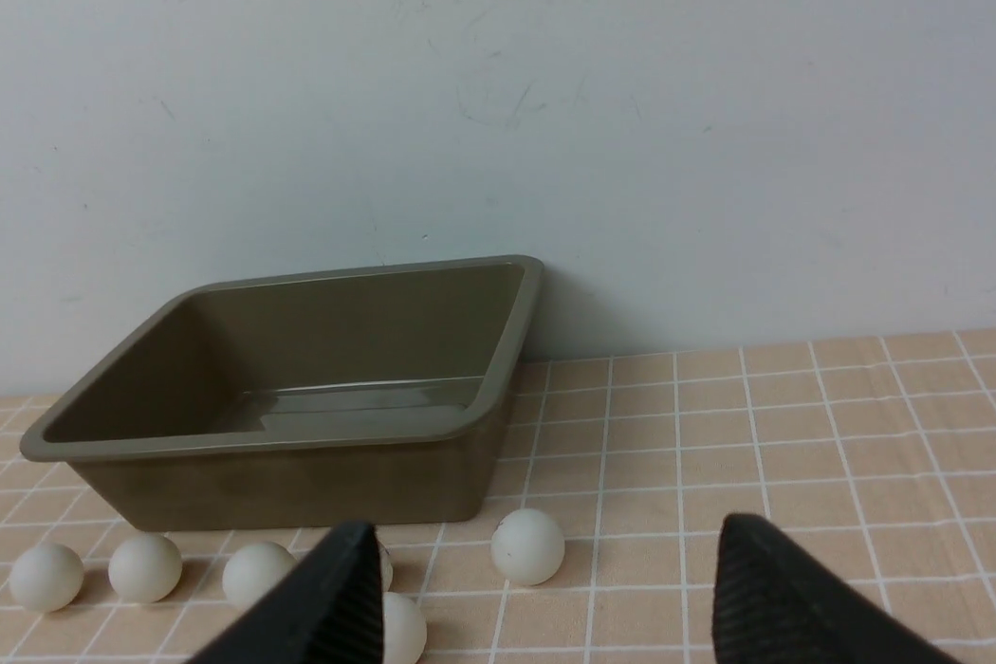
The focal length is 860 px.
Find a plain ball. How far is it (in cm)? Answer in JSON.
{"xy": [49, 572], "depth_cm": 51.0}
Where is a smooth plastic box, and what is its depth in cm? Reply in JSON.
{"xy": [298, 401], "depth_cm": 68.8}
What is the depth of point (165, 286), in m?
0.72
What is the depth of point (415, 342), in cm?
66.9
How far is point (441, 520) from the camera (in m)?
0.52
